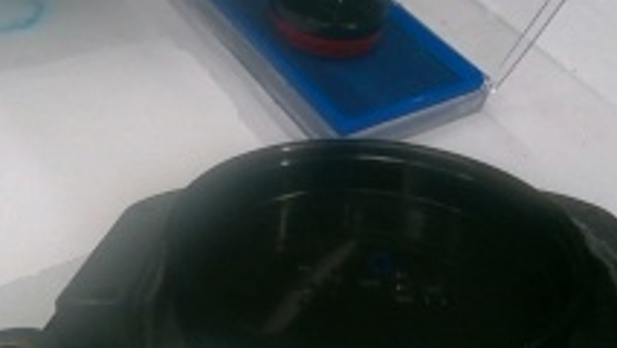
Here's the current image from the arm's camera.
How far does the camera sit from the stamp near 328,13, in cm? Answer in a sentence.
The depth of the stamp near 328,13 is 27 cm.
I'm wondering how far the stamp near 328,13 is from the point at 349,114. (Unit: cm) Answer in a sentence.
Between the point at 349,114 and the stamp near 328,13, the distance is 5 cm.
Distance, the point at 488,314 to the point at 7,314, in cm? Answer in a sentence.
The actual distance between the point at 488,314 and the point at 7,314 is close to 15 cm.
